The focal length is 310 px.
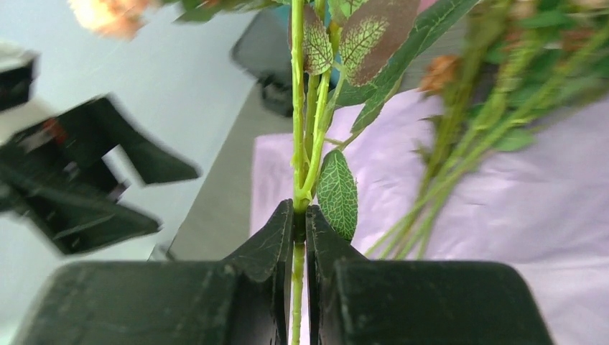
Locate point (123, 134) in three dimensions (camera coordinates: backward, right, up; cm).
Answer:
(-31.3, -18.5, 4.0)

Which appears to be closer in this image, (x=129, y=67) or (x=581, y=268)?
(x=581, y=268)

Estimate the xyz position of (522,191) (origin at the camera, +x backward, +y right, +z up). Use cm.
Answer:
(-31.1, 21.9, -1.8)

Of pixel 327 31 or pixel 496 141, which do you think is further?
pixel 496 141

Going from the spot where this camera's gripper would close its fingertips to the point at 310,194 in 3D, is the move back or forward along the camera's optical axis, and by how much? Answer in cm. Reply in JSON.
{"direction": "back", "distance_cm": 2.3}

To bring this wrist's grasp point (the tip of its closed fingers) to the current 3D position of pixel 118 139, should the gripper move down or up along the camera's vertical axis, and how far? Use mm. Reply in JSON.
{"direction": "up", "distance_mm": 52}

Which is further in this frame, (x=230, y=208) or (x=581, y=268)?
(x=230, y=208)

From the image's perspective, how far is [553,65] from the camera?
12.03 inches

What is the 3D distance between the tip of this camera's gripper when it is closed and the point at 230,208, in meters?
0.546

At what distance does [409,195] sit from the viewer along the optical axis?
1.297ft

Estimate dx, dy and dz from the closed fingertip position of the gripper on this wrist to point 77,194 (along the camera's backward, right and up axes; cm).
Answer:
(-8.9, -17.4, 0.1)

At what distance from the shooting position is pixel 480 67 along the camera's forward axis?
1.130 ft

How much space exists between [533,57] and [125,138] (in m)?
0.425

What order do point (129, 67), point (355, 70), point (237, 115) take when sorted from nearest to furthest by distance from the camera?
1. point (355, 70)
2. point (129, 67)
3. point (237, 115)

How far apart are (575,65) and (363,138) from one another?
253 mm

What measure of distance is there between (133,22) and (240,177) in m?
0.380

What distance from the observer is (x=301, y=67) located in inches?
4.20

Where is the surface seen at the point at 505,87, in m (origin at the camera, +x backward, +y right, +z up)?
(-0.323, 0.209, 0.091)

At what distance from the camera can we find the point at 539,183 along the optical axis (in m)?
0.304

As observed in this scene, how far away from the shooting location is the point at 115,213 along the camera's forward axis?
0.246 m

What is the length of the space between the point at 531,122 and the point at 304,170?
32.0 centimetres

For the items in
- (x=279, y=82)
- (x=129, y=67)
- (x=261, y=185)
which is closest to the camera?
(x=261, y=185)

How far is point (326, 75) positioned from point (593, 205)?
0.966 feet

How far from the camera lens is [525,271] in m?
0.277

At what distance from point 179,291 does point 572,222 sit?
1.133ft

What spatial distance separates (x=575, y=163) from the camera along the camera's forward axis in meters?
0.293

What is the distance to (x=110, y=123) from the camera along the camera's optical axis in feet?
1.015
